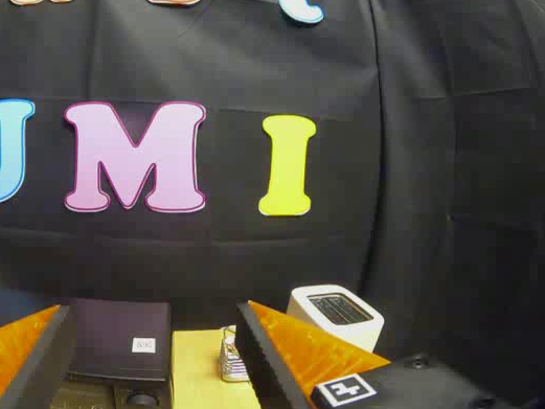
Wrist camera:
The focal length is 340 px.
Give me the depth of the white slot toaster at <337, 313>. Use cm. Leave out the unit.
56.9
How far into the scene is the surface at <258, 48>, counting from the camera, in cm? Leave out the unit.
86.2
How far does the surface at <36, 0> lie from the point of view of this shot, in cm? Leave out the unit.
60.1
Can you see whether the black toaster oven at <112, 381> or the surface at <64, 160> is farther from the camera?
surface at <64, 160>
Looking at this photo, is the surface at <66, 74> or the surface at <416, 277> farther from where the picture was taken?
surface at <416, 277>
